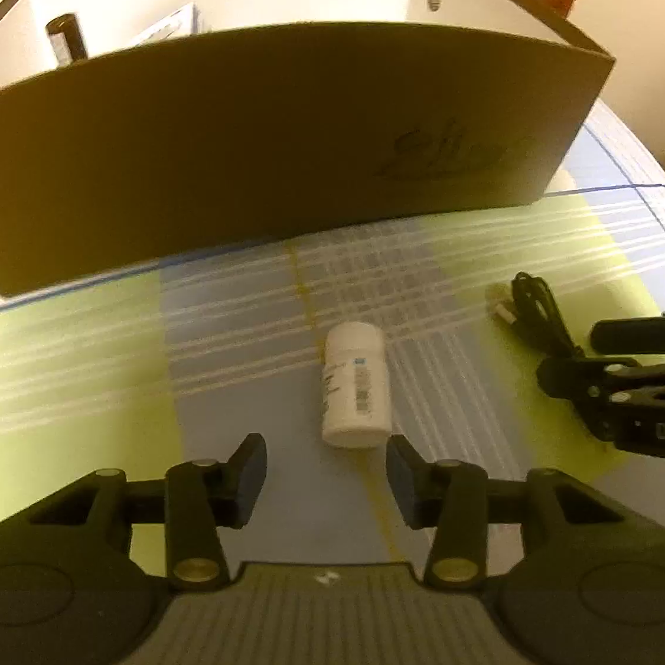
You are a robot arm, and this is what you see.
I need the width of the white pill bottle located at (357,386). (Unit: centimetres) Roughly 2.6 cm.
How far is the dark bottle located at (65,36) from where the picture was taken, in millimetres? The camera is 205 mm from the dark bottle located at (65,36).
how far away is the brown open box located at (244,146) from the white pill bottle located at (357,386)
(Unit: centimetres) 10.9 cm
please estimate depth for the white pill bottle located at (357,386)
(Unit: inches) The white pill bottle located at (357,386) sits about 6.7 in away.
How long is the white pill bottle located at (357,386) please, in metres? Estimated 0.053 m.
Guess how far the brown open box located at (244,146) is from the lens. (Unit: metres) 0.170 m, roughly.
